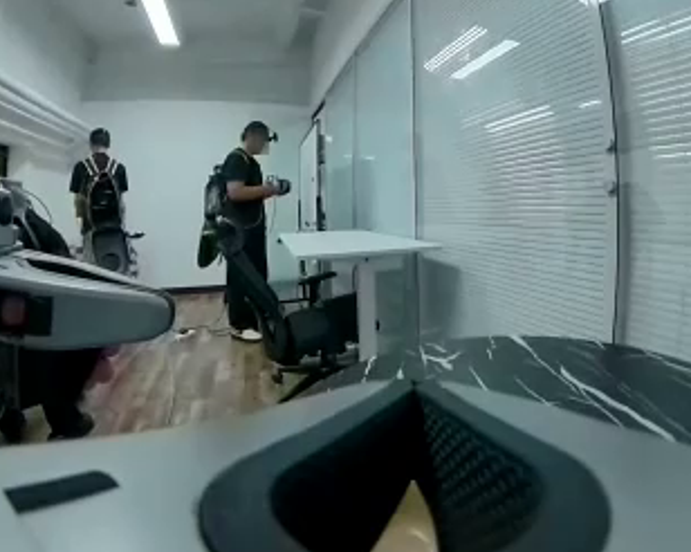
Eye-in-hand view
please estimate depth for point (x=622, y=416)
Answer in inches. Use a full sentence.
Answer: The distance between the lens and point (x=622, y=416) is 15.6 in.
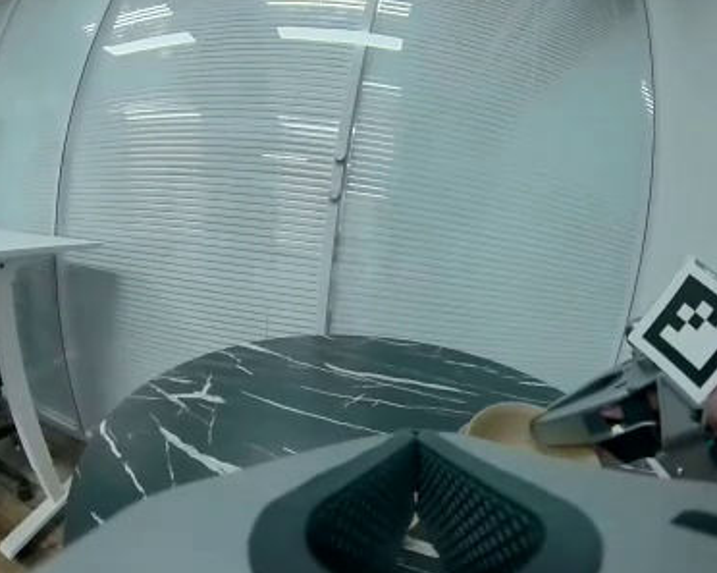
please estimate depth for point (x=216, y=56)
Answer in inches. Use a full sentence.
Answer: The distance between the lens and point (x=216, y=56) is 29.6 in.
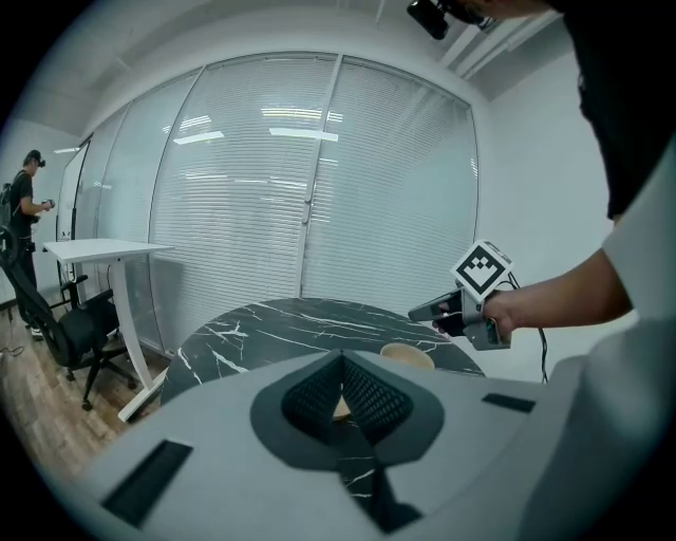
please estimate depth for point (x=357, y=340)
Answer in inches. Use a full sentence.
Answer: The distance between the lens and point (x=357, y=340) is 17.4 in.
